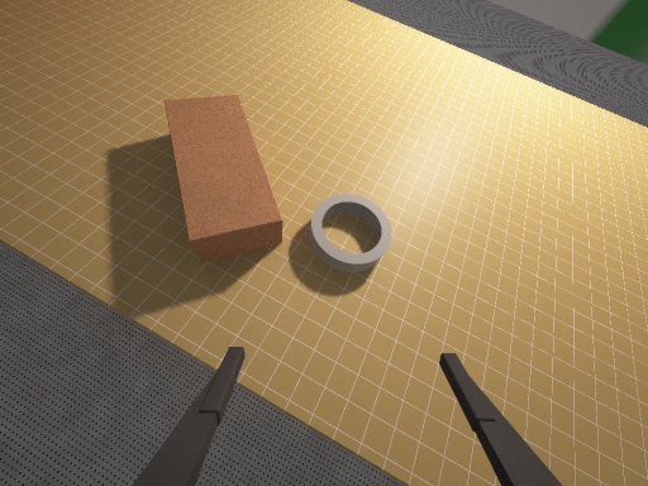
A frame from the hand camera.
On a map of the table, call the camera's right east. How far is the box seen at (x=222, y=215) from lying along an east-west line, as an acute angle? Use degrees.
Approx. 69 degrees.
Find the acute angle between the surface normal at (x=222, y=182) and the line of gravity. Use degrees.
Approx. 0 degrees.
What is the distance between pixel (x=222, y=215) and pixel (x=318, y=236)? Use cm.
Approx. 10.9cm.
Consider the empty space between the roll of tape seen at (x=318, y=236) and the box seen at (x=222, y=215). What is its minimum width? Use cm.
Approx. 3.6cm.
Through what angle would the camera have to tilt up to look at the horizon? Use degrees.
Approx. 60 degrees.
